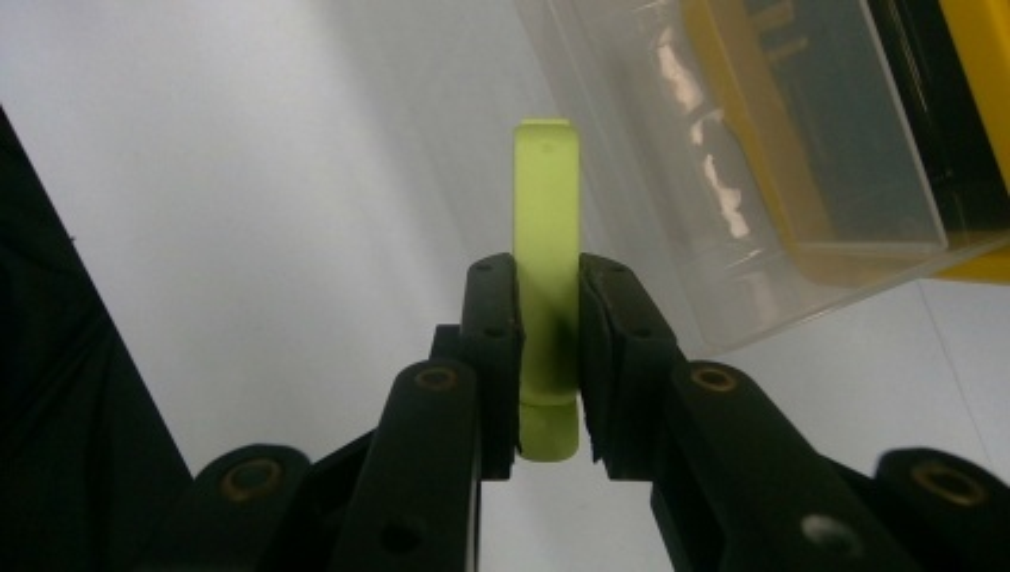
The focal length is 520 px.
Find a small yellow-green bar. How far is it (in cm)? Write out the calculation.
Location: (544, 239)
Endpoints: (546, 120), (546, 461)
Apparent size = 461 - 120 = 341 px
Actual size: about 6.2 cm
Distance from the camera = focal length * actual size / apparent size = 520 * 6.2 / 341 = 9.5 cm
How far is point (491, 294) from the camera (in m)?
0.087
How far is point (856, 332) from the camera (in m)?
0.237
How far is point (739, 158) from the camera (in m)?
0.231
